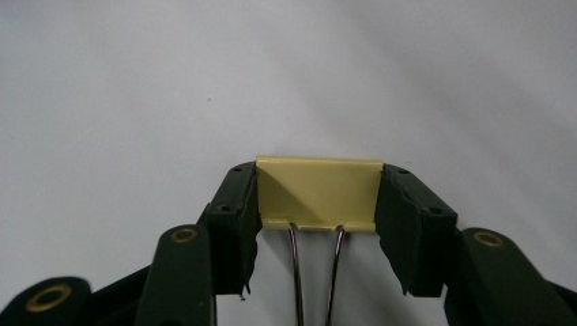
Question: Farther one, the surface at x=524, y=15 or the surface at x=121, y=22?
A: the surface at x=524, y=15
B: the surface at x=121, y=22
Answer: B

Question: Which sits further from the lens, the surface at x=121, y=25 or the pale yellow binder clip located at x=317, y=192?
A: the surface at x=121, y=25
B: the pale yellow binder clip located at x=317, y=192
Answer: A

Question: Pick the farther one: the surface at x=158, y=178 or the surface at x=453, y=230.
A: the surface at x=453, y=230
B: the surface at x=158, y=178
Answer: B

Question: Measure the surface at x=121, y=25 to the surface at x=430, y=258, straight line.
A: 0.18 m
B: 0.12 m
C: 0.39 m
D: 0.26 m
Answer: A

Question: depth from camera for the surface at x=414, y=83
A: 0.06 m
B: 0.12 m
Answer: B

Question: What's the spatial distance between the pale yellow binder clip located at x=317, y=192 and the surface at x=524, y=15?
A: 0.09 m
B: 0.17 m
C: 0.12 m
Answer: C

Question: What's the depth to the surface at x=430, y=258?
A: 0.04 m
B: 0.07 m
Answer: B

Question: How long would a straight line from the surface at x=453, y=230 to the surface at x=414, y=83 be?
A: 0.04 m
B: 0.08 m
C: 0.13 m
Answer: B

